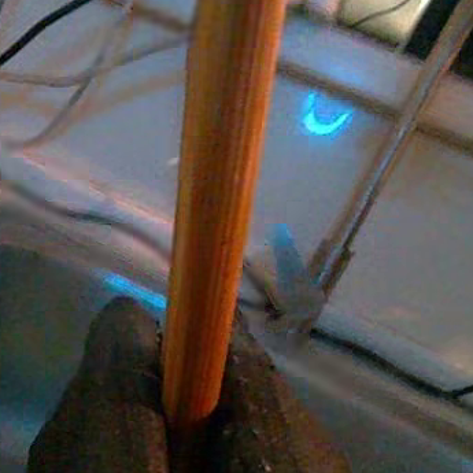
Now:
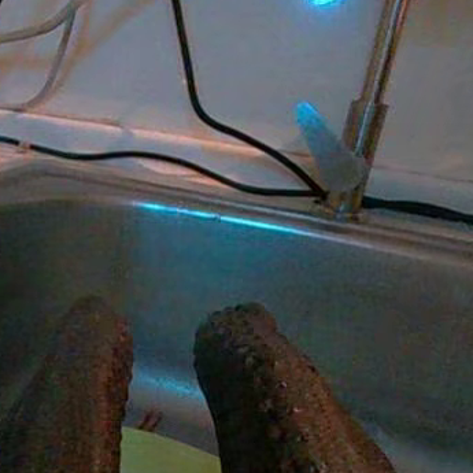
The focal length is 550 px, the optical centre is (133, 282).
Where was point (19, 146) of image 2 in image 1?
[3, 182]
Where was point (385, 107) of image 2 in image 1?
[351, 254]
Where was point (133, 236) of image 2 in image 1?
[88, 304]
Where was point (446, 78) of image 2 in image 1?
[408, 241]
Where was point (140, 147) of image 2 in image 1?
[116, 217]
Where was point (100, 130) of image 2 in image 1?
[84, 190]
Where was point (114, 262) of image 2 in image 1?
[62, 324]
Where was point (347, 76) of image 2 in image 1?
[324, 212]
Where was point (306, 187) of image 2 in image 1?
[261, 302]
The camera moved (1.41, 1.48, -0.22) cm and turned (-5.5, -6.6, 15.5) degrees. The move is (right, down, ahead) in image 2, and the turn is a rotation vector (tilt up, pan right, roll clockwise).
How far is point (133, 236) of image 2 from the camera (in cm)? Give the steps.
Same point in image 1: (88, 304)
Lens distortion: small
With the camera's turn undone = (88, 304) rotated by (5.5, 6.6, -15.5) degrees = (151, 254)
Disparity in x = 151 - 133 = 18 px
Pixels from centre = 151 - 133 = 18 px
Depth = (focal length · move right - pixels from centre · move ahead) / disparity = (550 · 1.41 - 18 · (-0.22)) / 18 = (775.5 - (-3.96)) / 18 = 779.46 / 18 = 43.3 cm
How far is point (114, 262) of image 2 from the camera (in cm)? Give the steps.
Same point in image 1: (62, 324)
Lens distortion: small
With the camera's turn undone = (62, 324) rotated by (5.5, 6.6, -15.5) degrees = (132, 280)
Disparity in x = 132 - 114 = 18 px
Pixels from centre = 132 - 133 = -1 px
Depth = (focal length · move right - pixels from centre · move ahead) / disparity = (550 · 1.41 - (-1) · (-0.22)) / 18 = (775.5 - 0.22) / 18 = 775.28 / 18 = 43.1 cm
